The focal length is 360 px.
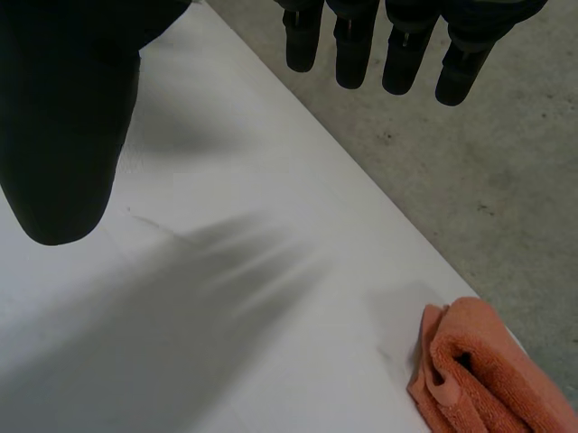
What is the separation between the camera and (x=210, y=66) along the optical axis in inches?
20.26

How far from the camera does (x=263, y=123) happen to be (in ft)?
1.620

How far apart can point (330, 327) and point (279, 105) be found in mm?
420

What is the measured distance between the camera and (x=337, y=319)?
0.299 metres

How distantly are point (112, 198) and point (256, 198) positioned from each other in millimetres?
144

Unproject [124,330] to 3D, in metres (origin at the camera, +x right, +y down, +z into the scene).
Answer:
(-0.081, 0.059, 0.178)

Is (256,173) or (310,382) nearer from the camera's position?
(310,382)

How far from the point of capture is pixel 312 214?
40.2 cm

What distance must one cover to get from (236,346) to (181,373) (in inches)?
1.61

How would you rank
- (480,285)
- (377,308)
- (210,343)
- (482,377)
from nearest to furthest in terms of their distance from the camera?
(210,343)
(482,377)
(377,308)
(480,285)

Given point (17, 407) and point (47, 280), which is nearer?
point (17, 407)

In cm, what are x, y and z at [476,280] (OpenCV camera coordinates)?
(33.7, 11.9, 62.5)

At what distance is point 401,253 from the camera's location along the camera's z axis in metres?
0.505

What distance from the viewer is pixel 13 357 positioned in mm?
142

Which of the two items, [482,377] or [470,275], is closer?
[482,377]

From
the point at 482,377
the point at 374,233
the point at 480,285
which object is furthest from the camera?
the point at 480,285

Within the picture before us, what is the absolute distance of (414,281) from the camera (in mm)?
466

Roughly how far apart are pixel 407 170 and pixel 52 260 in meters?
0.588

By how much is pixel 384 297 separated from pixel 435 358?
0.096m

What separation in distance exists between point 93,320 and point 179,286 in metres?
0.055

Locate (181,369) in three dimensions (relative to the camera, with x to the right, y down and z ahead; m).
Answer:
(-0.054, 0.081, 0.184)

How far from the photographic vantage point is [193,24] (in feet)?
1.961

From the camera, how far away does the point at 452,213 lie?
2.045 feet
